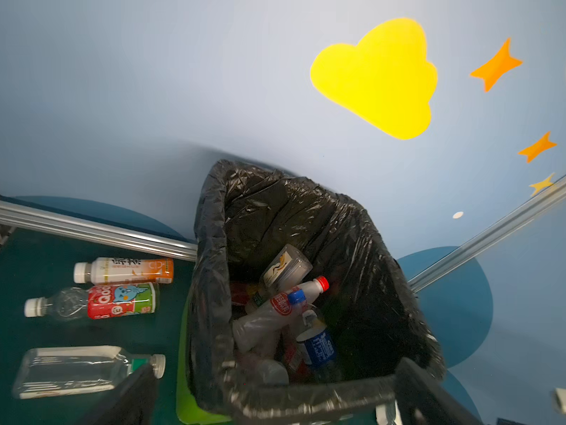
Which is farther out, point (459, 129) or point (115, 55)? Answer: Point (459, 129).
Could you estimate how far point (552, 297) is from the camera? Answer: 59.6cm.
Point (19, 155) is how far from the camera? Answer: 39.8cm.
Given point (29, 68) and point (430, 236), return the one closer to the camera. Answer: Point (29, 68).
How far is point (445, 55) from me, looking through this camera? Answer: 38.2cm.
